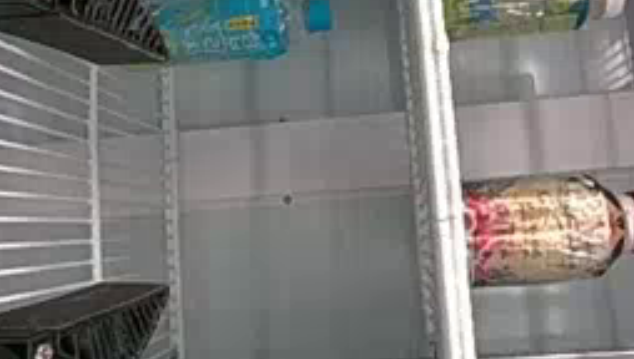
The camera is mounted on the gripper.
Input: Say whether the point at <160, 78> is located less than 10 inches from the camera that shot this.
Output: no
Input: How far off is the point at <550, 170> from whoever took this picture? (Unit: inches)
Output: around 22.7 inches
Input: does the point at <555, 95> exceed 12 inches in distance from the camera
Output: yes
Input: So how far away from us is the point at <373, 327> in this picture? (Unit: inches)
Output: around 23.9 inches
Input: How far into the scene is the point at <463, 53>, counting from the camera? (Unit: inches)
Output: around 24.5 inches
